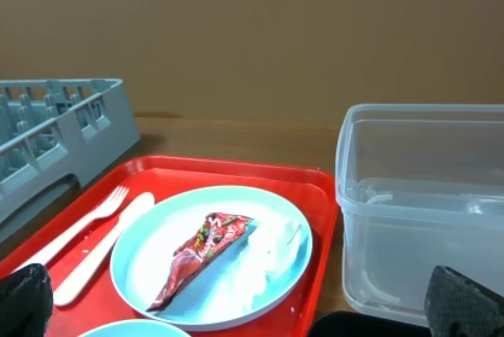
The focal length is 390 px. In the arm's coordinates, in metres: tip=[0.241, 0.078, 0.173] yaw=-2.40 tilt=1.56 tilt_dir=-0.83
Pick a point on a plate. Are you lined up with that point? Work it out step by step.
Plate: at (206, 309)
Spot straight below the gripper: below the picture
Offset right in the picture ~ -0.045 m
Offset up in the picture ~ 0.154 m
Picture right, in the arm's axes = (cos(yaw), sin(yaw)) = (cos(-2.40), sin(-2.40)) = (-0.737, -0.675)
Picture up, in the arm's axes = (-sin(yaw), cos(yaw)) = (0.675, -0.737)
Move = offset right * picture right + offset up * picture up = -0.045 * (-0.737, -0.675) + 0.154 * (0.675, -0.737) = (0.137, -0.083) m
Target = tip + move = (0.241, 0.078) + (0.137, -0.083) = (0.378, -0.005) m
Length of the move = sqrt(0.137**2 + (-0.083)**2) = 0.160 m
Lined up (within 0.02 m)? 0.160 >= 0.02, so no
